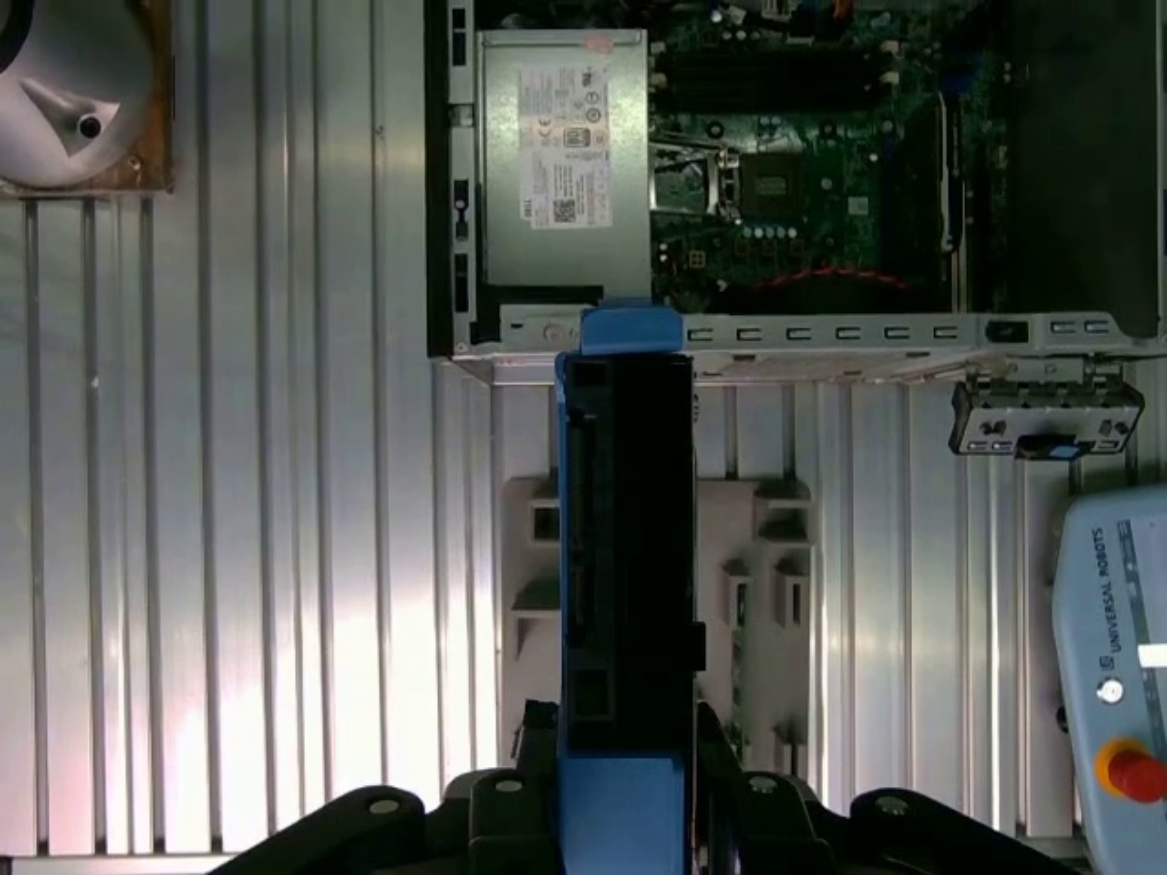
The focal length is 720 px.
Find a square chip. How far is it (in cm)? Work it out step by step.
Position in the image: (772, 174)
Endpoints: (771, 154), (771, 217)
Size in pixels = 217 - 154 = 63 px
Real size ≈ 4.2 cm
Distance = focal length · real size / size in pixels = 720 · 4.2 / 63 = 48.0 cm
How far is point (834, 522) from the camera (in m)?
0.494
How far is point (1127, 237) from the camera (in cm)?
35.6
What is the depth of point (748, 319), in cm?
31.8
